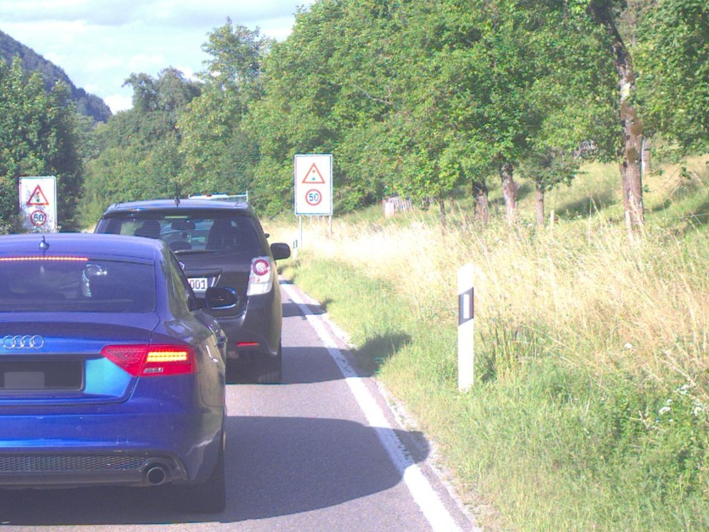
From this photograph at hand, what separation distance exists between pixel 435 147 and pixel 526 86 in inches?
254

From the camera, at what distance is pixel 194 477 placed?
9518mm

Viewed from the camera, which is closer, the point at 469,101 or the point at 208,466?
the point at 208,466

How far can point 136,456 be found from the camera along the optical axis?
30.8 feet

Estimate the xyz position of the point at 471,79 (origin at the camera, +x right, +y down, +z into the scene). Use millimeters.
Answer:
(2389, -3774, 43133)

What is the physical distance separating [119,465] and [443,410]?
20.7 ft

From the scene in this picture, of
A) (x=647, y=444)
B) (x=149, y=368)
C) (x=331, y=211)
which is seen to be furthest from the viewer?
(x=331, y=211)

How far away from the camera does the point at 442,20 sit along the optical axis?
142 ft

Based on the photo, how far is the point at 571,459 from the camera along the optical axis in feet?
37.7

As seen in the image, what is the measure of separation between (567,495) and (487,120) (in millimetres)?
34130

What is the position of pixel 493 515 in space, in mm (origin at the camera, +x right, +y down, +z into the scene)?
(705, 1257, 10770)

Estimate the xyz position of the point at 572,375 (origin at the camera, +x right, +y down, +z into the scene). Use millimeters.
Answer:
(1533, 761, 14914)

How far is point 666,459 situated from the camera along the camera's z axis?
35.4 ft

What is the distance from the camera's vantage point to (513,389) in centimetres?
1579

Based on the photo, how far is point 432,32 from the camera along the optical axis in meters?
43.2

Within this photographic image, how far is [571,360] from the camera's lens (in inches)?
591

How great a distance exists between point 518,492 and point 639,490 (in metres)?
0.86

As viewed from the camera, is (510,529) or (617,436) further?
(617,436)

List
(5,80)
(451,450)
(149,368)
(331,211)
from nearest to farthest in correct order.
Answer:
(149,368) → (451,450) → (331,211) → (5,80)

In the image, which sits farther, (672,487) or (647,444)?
(647,444)

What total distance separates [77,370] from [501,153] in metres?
34.1

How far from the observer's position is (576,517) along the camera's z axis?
9.90 meters

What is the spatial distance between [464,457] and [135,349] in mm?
4053
